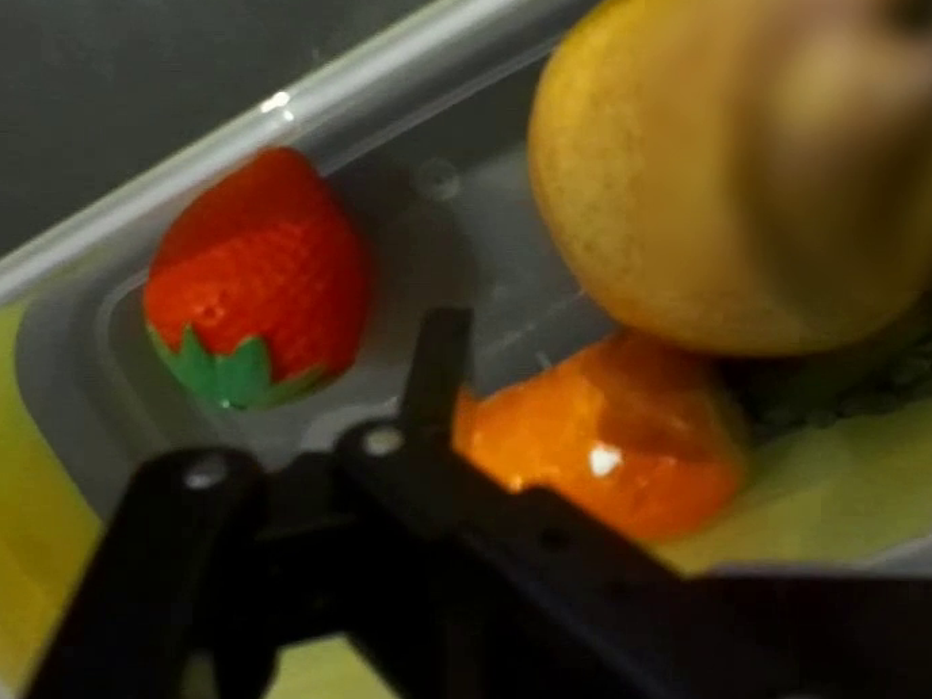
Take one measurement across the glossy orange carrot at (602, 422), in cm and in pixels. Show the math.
Real size ≈ 4.8 cm
Opposite edges: (511, 384), (745, 481)
Apparent size = sqrt((745 - 511)^2 + (481 - 384)^2) = 253 px
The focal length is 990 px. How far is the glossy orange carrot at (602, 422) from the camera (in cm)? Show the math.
Depth = focal length * real size / apparent size = 990 * 4.8 / 253 = 18.8 cm
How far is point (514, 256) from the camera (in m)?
0.213
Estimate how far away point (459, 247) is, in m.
0.214
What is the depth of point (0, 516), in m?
0.206
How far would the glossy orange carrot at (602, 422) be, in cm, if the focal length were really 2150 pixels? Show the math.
Depth = focal length * real size / apparent size = 2150 * 4.8 / 253 = 40.8 cm
